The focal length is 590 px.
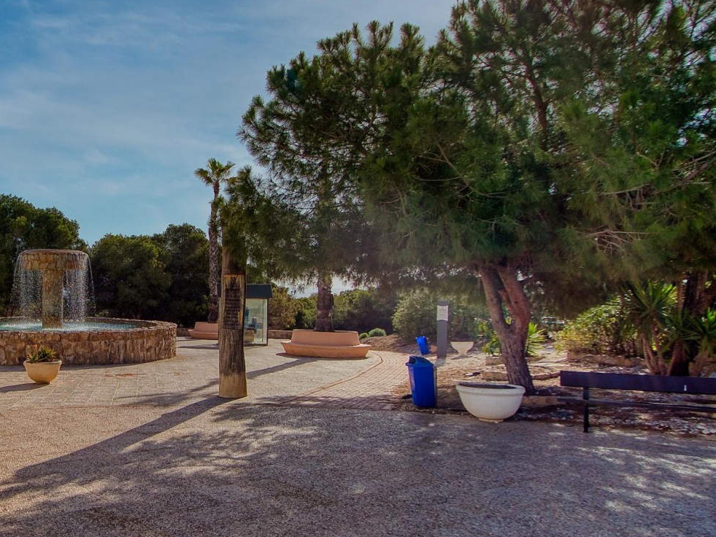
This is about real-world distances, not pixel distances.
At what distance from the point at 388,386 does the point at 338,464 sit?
6.64 meters

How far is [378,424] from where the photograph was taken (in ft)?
26.4

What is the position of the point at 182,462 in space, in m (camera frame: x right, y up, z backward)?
(-1.74, -1.92, -5.70)

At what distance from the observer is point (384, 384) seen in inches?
502

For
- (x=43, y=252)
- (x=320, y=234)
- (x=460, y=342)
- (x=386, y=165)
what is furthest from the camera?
(x=460, y=342)

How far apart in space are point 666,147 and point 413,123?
8.76 feet

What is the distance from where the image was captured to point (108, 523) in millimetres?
3968

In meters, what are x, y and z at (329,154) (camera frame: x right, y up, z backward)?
(-0.44, 1.72, -8.88)

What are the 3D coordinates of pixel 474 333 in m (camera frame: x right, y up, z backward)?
(4.56, -2.59, -23.50)

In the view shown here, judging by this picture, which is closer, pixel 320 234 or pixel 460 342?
pixel 320 234

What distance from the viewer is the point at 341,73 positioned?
869 centimetres

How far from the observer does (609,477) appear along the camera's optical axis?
18.2 ft

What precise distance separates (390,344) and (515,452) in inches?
732

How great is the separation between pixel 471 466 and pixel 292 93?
578cm

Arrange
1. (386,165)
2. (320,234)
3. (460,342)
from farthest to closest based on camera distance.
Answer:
(460,342) > (320,234) > (386,165)

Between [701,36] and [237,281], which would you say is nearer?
[701,36]

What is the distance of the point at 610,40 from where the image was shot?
25.7 ft

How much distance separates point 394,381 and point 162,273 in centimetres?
1909

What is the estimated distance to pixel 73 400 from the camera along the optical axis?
9138 millimetres

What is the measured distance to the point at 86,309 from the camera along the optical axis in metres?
27.5

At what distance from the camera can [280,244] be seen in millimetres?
9427

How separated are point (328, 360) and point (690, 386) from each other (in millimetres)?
11377

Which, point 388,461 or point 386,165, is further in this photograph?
point 386,165
